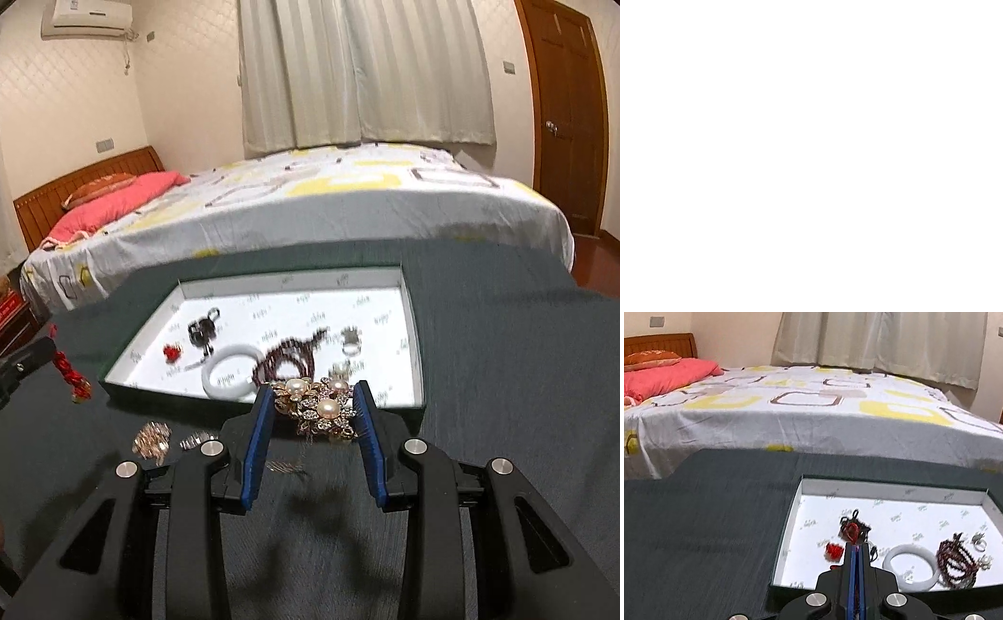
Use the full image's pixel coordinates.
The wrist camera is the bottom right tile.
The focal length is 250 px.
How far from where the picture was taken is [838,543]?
300mm

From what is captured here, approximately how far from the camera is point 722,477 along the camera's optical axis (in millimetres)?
455

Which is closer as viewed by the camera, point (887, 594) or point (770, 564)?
point (887, 594)

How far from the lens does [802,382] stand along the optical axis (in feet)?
3.73

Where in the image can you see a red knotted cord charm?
(852, 532)

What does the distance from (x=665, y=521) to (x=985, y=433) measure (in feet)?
2.46

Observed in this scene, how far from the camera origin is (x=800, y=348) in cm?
180.6

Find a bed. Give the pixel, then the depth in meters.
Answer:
[777,411], 0.632 meters

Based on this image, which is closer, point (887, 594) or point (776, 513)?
point (887, 594)

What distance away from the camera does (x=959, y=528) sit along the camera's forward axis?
0.32 m

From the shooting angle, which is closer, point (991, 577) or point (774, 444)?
point (991, 577)

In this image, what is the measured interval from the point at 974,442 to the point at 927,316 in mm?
1510

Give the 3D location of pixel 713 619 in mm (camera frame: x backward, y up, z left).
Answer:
(-198, -145, 106)

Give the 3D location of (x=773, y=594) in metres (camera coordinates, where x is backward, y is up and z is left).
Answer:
(-0.210, -0.118, 0.041)

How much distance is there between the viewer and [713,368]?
1477mm

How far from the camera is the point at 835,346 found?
173.7 cm

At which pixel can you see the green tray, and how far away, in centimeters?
(793, 507), 32.8 centimeters

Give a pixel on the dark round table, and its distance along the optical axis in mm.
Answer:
[655, 532], 303 mm

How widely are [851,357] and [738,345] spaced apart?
96.5 cm

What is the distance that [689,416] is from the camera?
0.66m

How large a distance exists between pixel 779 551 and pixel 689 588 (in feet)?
0.38
